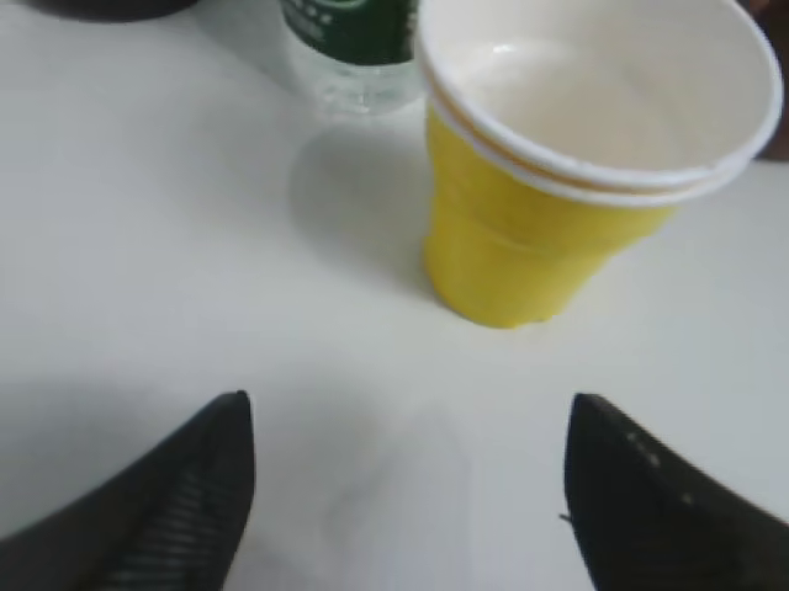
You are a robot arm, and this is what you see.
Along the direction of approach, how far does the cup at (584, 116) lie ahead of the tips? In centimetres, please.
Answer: 4.9
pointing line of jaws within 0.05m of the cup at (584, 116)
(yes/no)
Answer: No
